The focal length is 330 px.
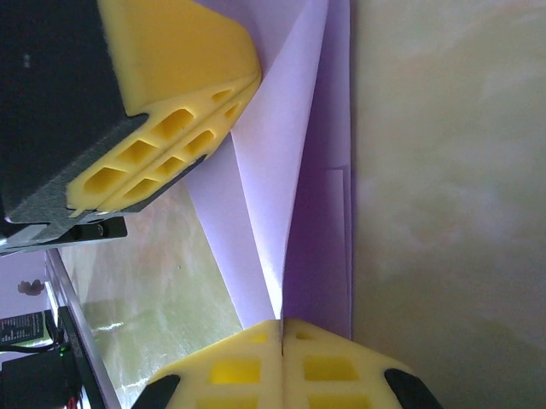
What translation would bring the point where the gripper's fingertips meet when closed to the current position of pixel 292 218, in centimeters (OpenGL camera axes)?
(0.3, 3.2, -0.7)

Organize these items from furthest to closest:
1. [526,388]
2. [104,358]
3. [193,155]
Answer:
[104,358] → [193,155] → [526,388]

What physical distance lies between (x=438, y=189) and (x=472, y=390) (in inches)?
1.57

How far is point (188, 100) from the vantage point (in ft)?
0.253

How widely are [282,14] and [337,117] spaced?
0.035 metres

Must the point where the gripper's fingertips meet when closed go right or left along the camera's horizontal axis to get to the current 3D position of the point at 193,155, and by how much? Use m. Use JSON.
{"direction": "left", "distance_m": 0.028}

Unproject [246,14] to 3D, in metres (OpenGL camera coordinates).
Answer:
(-0.009, 0.060, -0.103)

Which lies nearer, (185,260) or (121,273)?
(185,260)

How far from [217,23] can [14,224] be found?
0.069 m

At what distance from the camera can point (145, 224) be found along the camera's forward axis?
0.201 meters

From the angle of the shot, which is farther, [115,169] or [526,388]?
[115,169]

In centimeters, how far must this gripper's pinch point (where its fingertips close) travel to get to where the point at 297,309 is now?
0.9

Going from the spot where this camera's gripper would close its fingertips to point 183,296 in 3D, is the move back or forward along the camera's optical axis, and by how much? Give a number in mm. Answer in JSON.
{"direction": "forward", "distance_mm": 69}

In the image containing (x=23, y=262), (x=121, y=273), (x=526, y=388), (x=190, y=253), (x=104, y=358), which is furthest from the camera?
(x=23, y=262)

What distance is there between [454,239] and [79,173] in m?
0.081

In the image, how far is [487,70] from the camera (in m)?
0.061

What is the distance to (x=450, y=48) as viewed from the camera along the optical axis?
2.59 inches

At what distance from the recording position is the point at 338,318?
0.089 metres

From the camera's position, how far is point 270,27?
9.7 cm

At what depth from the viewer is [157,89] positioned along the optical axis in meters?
0.070

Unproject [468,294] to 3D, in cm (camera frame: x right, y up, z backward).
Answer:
(3.8, -1.7, -6.4)

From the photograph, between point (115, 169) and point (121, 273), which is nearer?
point (115, 169)

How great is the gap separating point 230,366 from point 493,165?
0.066m

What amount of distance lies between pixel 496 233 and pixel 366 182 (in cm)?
3.0

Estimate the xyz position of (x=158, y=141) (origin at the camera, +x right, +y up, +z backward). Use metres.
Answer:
(-0.030, 0.016, -0.084)

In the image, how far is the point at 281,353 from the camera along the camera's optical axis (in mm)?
71

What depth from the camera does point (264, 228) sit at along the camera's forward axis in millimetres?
109
